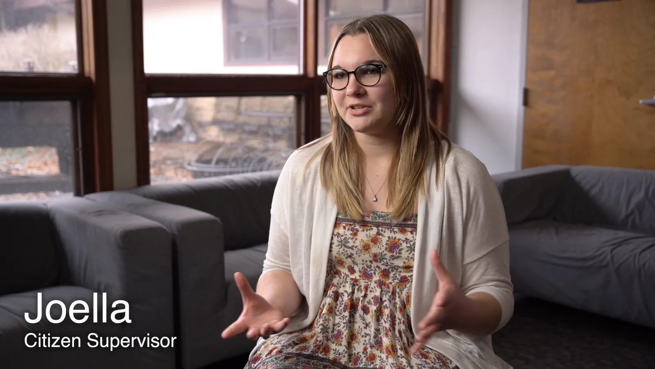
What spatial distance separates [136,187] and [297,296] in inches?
79.8

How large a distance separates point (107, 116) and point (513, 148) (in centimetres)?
283

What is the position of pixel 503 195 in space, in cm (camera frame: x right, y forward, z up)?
(100, 363, -6)

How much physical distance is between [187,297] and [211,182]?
92cm

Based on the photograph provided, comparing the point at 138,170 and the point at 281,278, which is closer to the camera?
the point at 281,278

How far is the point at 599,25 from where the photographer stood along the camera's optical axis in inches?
157

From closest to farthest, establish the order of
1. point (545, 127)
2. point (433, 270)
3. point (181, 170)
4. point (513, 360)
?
point (433, 270), point (513, 360), point (181, 170), point (545, 127)

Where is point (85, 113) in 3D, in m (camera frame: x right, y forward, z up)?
(-1.17, 3.08, 0.34)

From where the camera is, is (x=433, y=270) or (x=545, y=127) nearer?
(x=433, y=270)

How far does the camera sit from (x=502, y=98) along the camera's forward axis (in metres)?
4.59

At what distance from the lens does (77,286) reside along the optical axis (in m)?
2.65

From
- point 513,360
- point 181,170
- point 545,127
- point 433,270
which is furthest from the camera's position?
point 545,127

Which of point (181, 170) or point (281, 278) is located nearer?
point (281, 278)

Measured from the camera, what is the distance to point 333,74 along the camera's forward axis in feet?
4.64

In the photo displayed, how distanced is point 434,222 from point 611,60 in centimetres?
315

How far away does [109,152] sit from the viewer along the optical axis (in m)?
3.13

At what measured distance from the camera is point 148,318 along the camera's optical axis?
2455 mm

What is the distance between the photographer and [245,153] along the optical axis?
381 centimetres

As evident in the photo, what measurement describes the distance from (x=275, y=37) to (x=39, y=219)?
1.81 metres

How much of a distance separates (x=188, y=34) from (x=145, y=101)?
19.2 inches

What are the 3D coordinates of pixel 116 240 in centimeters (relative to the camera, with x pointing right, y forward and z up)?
(-78, 237, -21)

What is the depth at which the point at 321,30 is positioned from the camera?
4160 mm

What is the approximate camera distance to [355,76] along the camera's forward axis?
137cm
